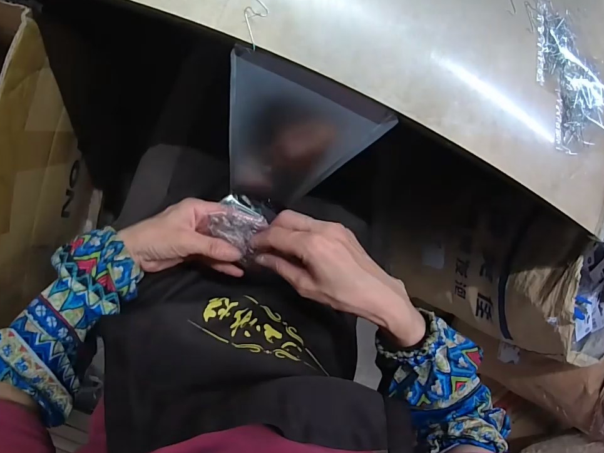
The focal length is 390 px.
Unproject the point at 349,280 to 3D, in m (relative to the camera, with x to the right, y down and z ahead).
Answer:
(0.040, 0.046, 0.325)

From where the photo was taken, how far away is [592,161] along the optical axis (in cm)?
38.2

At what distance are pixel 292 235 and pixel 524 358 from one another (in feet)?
2.698

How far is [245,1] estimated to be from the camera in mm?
250

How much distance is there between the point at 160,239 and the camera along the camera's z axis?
35.8 centimetres

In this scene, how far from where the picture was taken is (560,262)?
55.8 cm

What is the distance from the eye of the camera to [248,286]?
1.393 ft

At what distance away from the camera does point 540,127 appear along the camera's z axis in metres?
0.344

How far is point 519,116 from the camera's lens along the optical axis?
33.3cm

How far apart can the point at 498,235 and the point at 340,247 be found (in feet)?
1.623

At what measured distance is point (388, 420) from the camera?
0.286 meters

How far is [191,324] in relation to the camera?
1.179 feet

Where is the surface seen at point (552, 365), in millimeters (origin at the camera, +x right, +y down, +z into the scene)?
(612, 345, 744)

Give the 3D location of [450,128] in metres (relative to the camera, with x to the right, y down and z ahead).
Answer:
(0.134, -0.084, 0.317)

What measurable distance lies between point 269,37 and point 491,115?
0.219 metres

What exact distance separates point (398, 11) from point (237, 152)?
19.7cm
